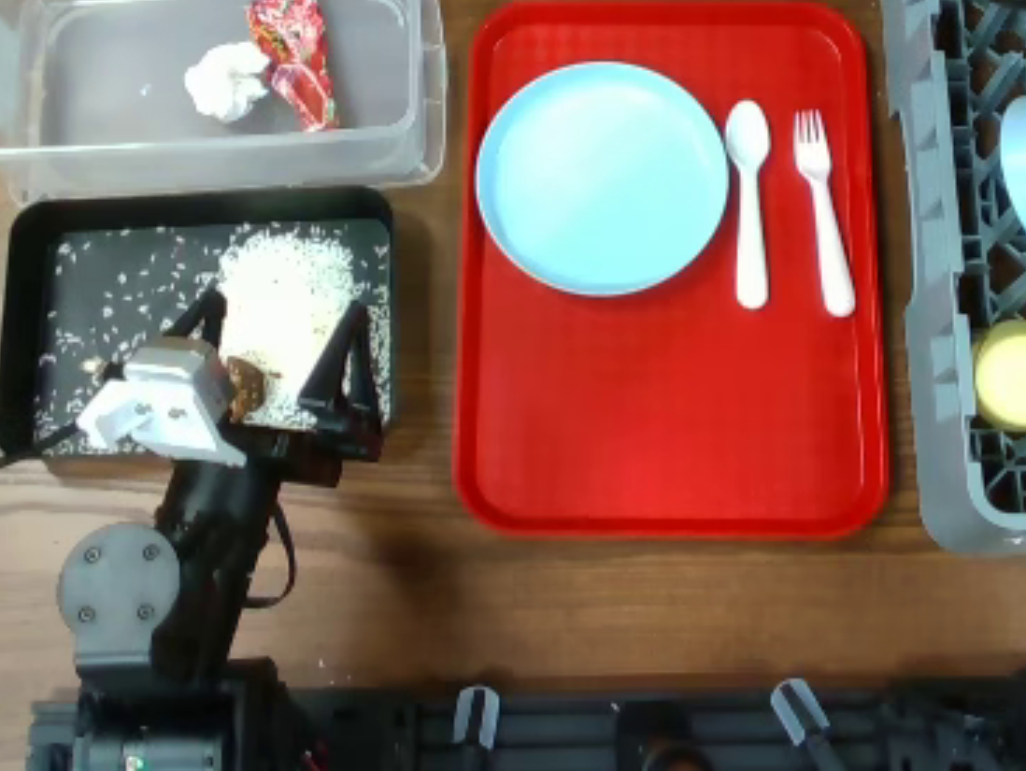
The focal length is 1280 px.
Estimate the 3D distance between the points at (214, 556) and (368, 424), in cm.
10.7
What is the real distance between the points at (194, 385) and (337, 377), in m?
0.125
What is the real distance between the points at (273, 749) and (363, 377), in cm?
21.0
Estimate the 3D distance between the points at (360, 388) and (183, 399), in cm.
9.5
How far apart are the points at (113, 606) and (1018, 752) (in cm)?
50.3
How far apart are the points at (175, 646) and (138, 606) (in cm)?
3.5
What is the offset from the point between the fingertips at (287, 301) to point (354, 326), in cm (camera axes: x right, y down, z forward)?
4.5, 1.3, -3.0
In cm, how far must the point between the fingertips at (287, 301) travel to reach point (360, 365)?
6.2
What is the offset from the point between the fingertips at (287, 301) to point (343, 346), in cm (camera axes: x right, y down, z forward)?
4.2, 2.3, -4.5
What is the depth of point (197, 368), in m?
0.758
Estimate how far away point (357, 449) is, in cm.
70.9
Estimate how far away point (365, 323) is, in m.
0.731
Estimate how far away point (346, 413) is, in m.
0.679
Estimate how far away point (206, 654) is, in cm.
65.2
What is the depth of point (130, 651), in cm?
57.4
